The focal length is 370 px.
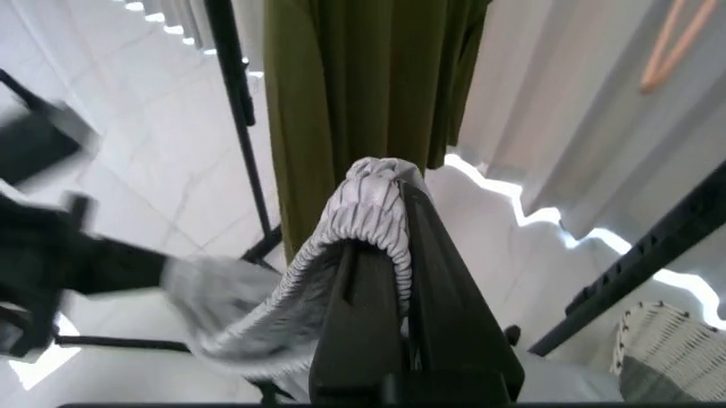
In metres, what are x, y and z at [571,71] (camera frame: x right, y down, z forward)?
(0.540, -0.335, 0.930)

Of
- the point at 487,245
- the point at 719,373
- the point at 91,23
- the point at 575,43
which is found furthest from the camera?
the point at 91,23

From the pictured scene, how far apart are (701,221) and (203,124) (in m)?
1.560

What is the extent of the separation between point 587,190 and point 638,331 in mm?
569

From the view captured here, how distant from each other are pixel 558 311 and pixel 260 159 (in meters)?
1.105

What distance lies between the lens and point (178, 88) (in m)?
1.670

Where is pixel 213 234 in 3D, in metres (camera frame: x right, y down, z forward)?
(-0.465, 0.101, 1.153)

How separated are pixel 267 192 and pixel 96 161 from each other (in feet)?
2.247

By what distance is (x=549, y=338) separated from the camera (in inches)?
23.27

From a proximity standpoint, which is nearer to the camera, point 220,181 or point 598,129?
point 598,129

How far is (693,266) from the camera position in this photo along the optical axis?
3.282ft

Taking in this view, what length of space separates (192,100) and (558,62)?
143.3cm

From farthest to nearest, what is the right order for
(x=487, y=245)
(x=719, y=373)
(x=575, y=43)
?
1. (x=487, y=245)
2. (x=575, y=43)
3. (x=719, y=373)

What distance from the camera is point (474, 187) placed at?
131.1 cm

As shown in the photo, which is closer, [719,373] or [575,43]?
[719,373]

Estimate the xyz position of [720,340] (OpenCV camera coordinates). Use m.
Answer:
(0.541, 0.209, 0.540)

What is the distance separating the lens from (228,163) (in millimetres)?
1363

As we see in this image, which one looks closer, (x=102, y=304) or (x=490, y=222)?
(x=102, y=304)

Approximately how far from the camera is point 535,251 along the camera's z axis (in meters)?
1.145

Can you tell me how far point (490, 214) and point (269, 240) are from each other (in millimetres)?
730

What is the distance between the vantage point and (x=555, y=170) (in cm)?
106.8

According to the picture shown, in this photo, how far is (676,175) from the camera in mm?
896

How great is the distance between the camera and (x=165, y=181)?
129.6 cm
